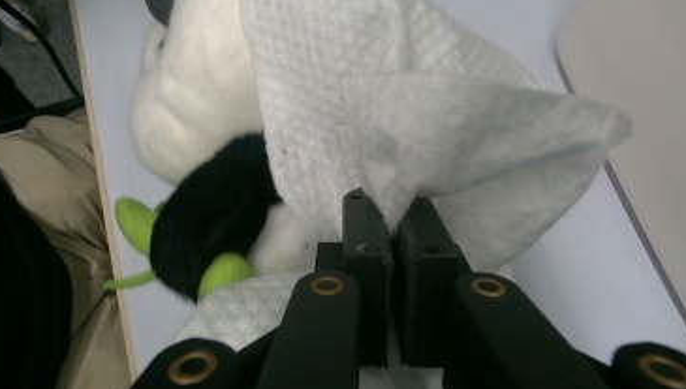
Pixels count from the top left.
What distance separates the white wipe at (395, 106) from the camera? 95 millimetres.
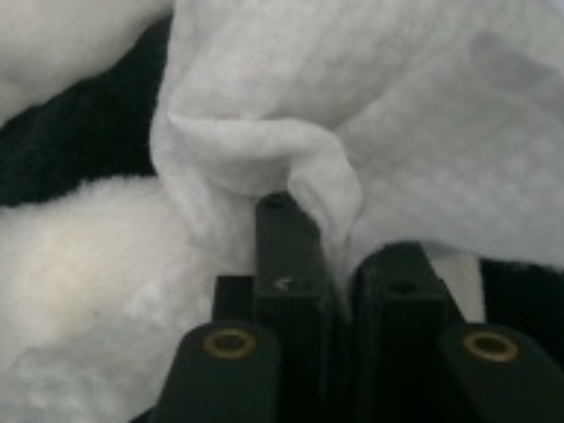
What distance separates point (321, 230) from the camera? 93 millimetres.
